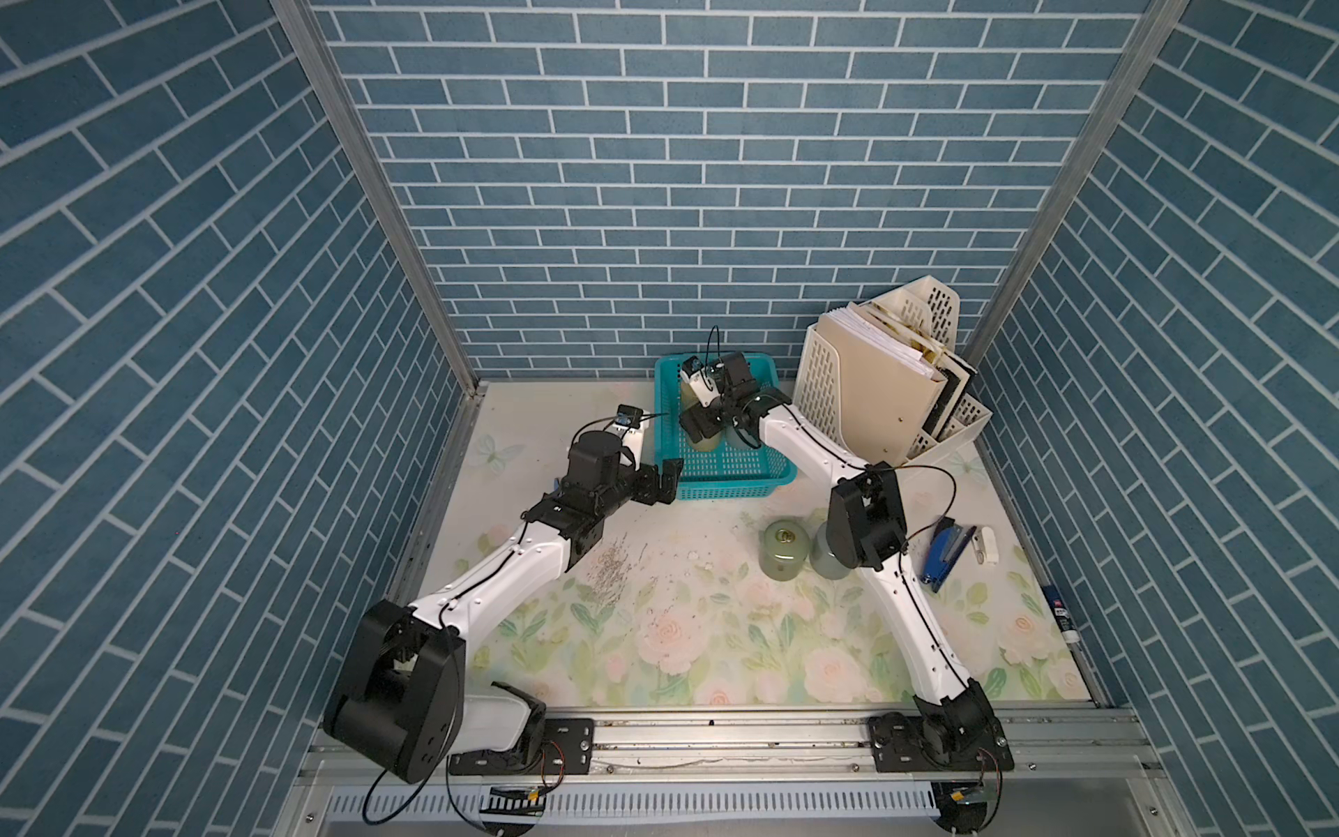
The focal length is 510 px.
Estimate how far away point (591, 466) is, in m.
0.635
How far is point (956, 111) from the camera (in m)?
0.827
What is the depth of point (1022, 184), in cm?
91.8
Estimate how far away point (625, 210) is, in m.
0.952
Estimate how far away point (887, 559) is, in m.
0.679
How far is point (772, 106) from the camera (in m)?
0.816
